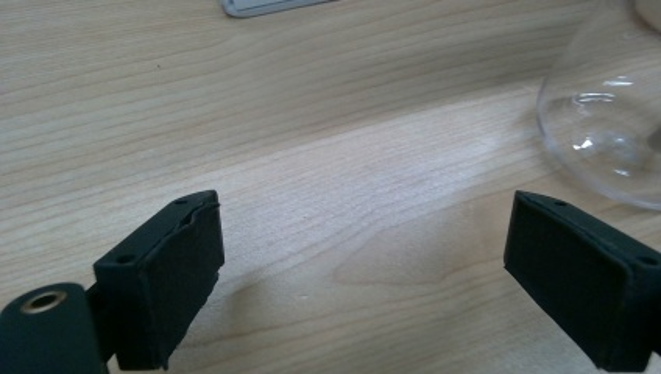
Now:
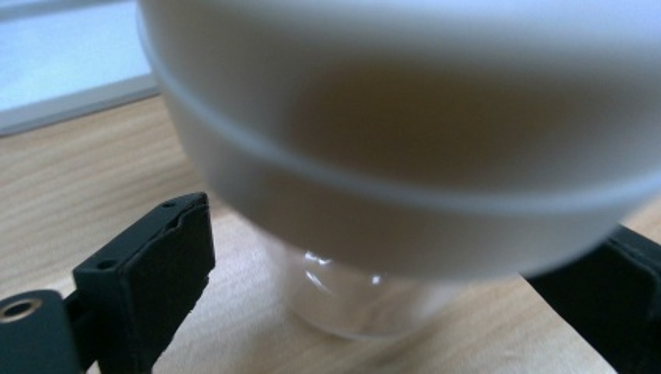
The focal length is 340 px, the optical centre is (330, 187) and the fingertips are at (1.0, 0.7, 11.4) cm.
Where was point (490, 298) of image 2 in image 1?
out of view
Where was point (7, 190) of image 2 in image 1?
[243, 67]
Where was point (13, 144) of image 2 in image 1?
[252, 24]
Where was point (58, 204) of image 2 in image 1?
[299, 79]
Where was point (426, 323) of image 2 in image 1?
out of view
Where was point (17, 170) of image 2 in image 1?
[256, 49]
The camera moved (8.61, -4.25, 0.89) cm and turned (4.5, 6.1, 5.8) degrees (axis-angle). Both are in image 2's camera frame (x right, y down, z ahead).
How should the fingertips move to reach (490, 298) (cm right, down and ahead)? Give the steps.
Same point in image 1: out of view, so can't triangulate
Estimated depth ≈ 12.9 cm
Right of the camera = (x − centre x) × depth ÷ focal length = (490 − 330) × 12.9 ÷ 340 = 6.1 cm
Down from the camera = (y − centre y) × depth ÷ focal length = (298 − 187) × 12.9 ÷ 340 = 4.2 cm
From the fingertips = (right, down, depth) − fingertips = (6.1, 4.2, 12.9) − (1.0, 0.7, 11.4) = (5.1, 3.5, 1.5) cm
Between the fingers? no
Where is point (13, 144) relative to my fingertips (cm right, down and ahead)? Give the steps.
Same point in image 1: (252, 24)
Lens distortion: small
Without the rotation = (252, 24) rotated by (-4.5, -6.1, -5.8) degrees = (201, 61)
Parallax in x = 201 − 13 = 188 px
Pixels from centre = 201 − 330 = -129 px
Depth = (focal length × move right − pixels from centre × move ahead) ÷ parallax = (340 × 8.61 − (-129) × 0.89) ÷ 188 = (2927.4 − (-114.81)) ÷ 188 = 3042.21 ÷ 188 = 16.2 cm
Right of the camera ≈ -15.3 cm
Down from the camera ≈ -2.1 cm
From the fingertips = (right, down, depth) − fingertips = (-15.3, -2.1, 16.2) − (1.0, 0.7, 11.4) = (-16.3, -2.8, 4.8) cm
Between the fingers? no
